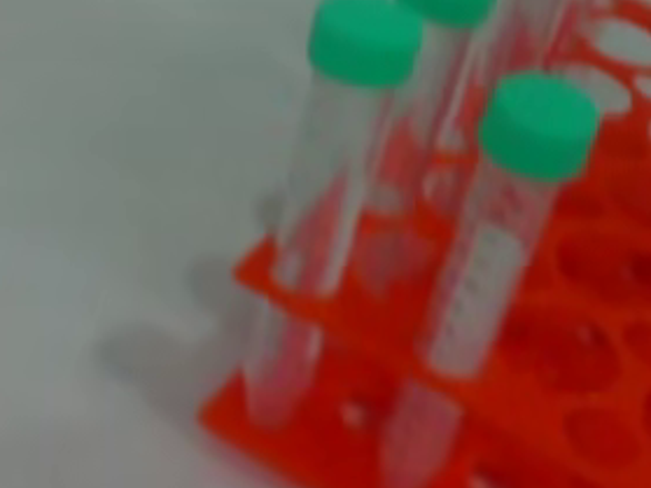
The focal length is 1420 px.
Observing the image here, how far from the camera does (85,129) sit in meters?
0.416

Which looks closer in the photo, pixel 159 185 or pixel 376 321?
pixel 376 321

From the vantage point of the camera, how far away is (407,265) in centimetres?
33.0

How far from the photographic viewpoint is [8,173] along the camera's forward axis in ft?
1.289

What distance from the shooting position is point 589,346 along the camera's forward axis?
31.6 cm

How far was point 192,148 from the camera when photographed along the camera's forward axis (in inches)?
16.59

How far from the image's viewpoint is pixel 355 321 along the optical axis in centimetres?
30.0

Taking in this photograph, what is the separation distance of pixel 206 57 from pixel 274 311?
0.557 ft

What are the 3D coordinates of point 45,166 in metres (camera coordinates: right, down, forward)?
(-0.077, -0.021, 0.399)

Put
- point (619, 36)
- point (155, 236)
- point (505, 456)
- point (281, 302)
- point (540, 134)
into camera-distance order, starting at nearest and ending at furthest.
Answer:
point (540, 134)
point (281, 302)
point (505, 456)
point (155, 236)
point (619, 36)

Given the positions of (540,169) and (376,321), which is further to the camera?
(376,321)

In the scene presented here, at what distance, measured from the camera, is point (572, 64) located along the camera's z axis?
41.2cm

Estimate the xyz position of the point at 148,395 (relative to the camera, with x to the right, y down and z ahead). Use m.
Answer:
(-0.042, 0.036, 0.343)

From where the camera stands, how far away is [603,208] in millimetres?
351

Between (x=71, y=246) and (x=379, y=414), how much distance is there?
0.093m

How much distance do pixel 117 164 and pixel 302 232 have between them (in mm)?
125

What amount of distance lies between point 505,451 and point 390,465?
0.038 metres

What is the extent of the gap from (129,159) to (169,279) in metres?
0.050

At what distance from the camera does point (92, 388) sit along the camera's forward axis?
340 mm

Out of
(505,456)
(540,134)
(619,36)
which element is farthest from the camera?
(619,36)

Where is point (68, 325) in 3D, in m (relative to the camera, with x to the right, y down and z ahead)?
(-0.063, 0.020, 0.354)

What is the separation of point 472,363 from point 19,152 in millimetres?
166

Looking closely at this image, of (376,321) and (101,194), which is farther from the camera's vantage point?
(101,194)
